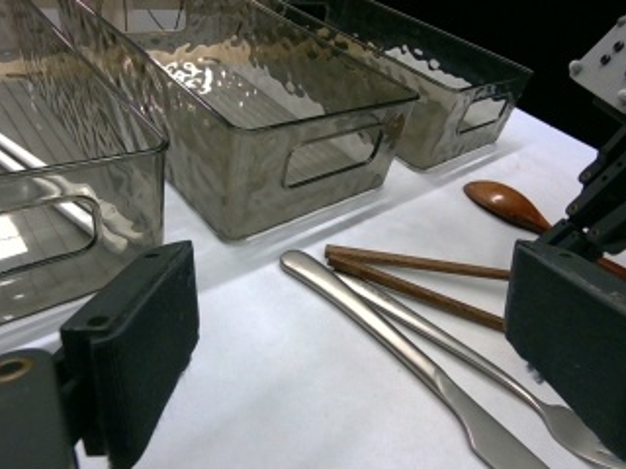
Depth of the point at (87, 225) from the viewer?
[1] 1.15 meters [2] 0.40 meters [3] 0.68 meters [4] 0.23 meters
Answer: [4] 0.23 meters
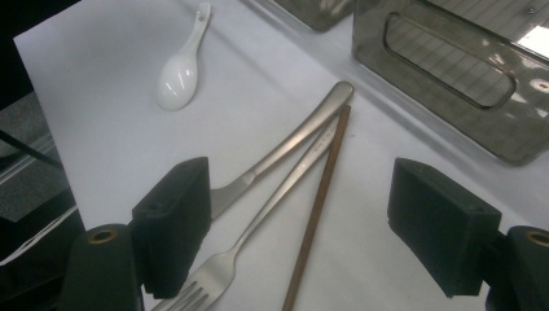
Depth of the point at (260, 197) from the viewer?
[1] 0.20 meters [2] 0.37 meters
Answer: [1] 0.20 meters
